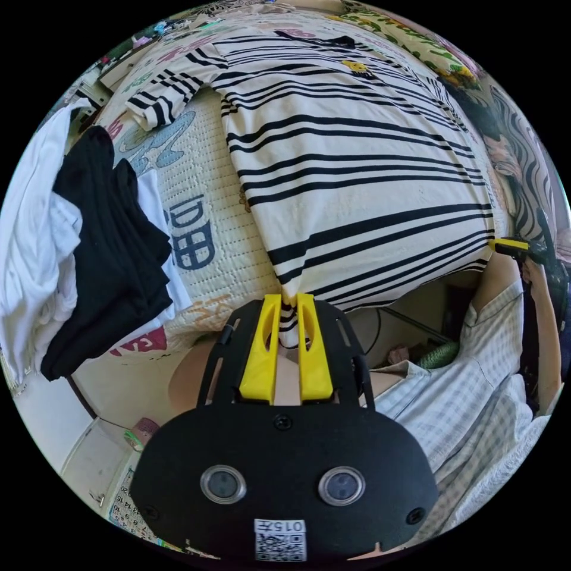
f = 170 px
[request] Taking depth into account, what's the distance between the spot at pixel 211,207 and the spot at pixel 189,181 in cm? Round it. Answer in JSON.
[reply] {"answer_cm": 5}
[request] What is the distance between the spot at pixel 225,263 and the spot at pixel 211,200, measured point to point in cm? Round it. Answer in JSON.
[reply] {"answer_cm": 8}
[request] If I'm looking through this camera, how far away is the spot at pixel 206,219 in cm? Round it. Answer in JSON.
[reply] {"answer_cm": 17}
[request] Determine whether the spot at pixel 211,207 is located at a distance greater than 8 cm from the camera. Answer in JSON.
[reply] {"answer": true}
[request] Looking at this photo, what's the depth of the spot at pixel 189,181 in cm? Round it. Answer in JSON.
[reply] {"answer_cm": 16}
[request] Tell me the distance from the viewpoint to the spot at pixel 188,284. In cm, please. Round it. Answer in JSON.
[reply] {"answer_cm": 17}
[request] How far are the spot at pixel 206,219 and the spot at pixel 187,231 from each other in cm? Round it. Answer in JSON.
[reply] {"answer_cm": 3}
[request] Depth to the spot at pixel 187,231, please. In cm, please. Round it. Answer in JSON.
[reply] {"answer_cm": 17}
